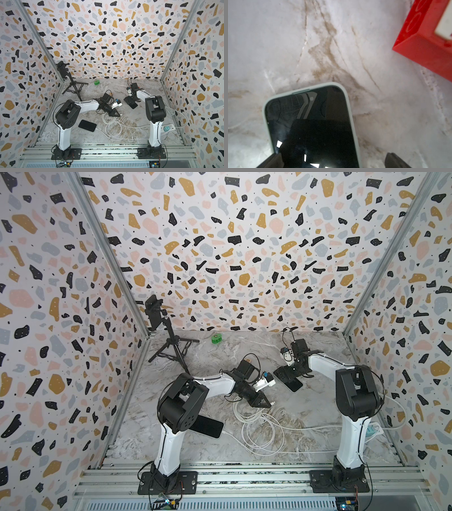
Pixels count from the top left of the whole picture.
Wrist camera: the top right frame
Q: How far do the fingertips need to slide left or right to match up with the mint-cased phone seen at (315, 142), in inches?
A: left: 0.7
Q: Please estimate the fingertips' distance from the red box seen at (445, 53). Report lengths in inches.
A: 4.3
